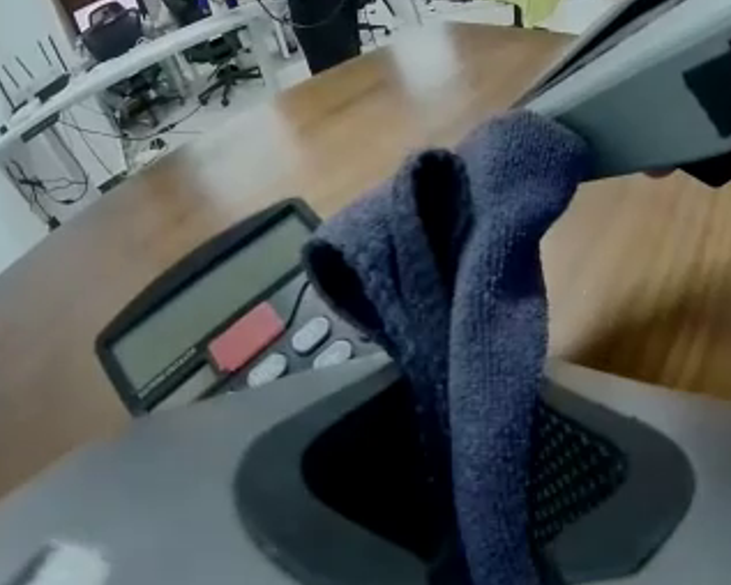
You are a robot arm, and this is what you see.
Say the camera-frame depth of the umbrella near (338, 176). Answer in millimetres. No umbrella in view
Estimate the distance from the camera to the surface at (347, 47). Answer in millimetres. 882 millimetres
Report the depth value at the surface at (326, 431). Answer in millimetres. 79 millimetres
